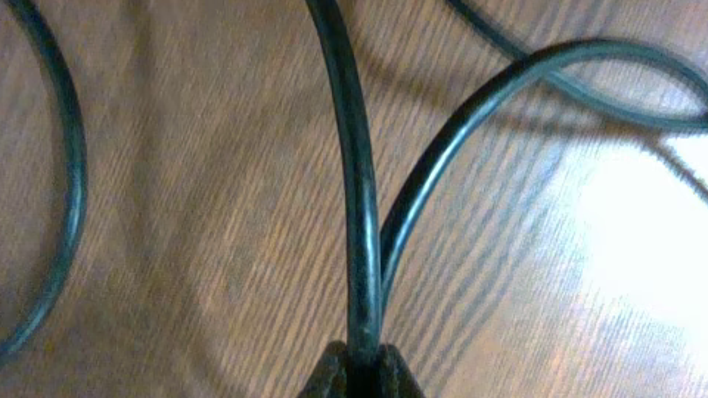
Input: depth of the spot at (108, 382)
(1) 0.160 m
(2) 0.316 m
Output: (1) 0.160 m
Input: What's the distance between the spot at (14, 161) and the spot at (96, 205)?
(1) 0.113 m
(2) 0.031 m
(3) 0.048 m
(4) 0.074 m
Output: (2) 0.031 m
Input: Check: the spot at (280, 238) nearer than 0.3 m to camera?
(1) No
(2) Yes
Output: (2) Yes
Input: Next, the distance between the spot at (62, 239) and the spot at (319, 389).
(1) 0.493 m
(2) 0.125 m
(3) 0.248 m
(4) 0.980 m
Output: (2) 0.125 m
